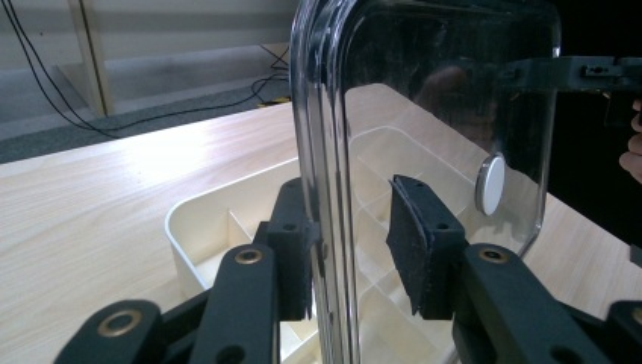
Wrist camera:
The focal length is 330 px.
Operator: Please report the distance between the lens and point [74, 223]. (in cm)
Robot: It's 29.7 cm away.
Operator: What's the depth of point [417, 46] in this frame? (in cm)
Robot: 16.3 cm.
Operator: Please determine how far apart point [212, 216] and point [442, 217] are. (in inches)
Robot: ~9.1 in
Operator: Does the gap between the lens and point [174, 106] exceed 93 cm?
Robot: Yes.
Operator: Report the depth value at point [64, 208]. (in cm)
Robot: The camera is 30.6 cm from point [64, 208].
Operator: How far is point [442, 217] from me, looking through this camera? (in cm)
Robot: It's roughly 7.8 cm from the lens.
